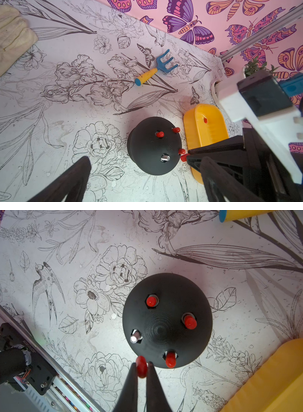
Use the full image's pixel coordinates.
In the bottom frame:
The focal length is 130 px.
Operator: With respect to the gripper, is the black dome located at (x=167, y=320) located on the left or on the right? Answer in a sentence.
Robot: To reach the black dome located at (x=167, y=320), the hand has to go right.
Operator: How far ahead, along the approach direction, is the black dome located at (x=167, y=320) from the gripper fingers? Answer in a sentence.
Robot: The approach depth from the fingertips to the black dome located at (x=167, y=320) is about 38 mm.
